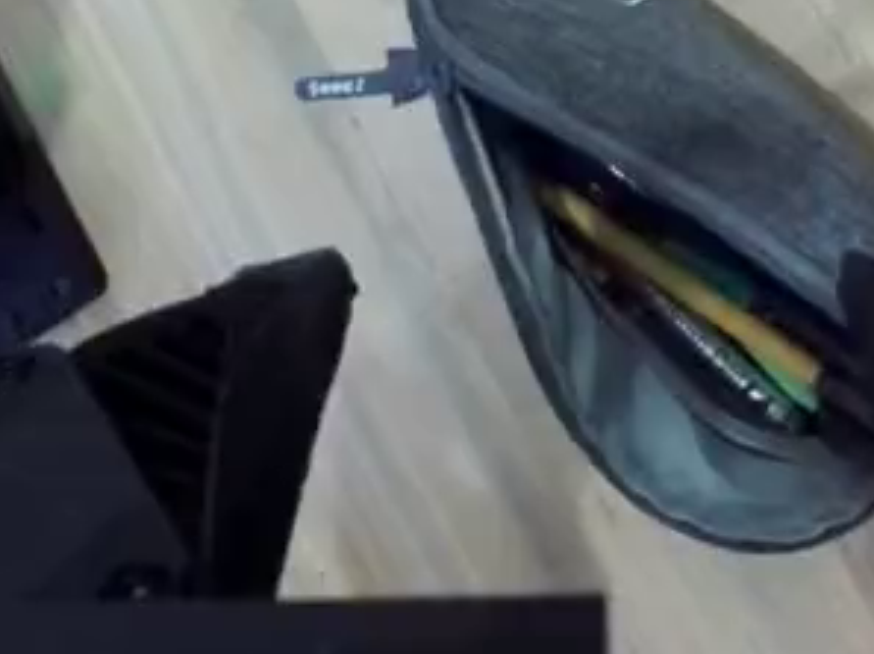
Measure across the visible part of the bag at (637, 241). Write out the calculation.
True size ~ 12.7 cm
Opposite edges: (526, 353), (805, 74)
Size in pixels = sqrt((805 - 526)**2 + (353 - 74)**2) = 395 px
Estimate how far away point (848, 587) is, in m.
0.39
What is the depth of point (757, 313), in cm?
35.0
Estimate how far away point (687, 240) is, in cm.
35.2
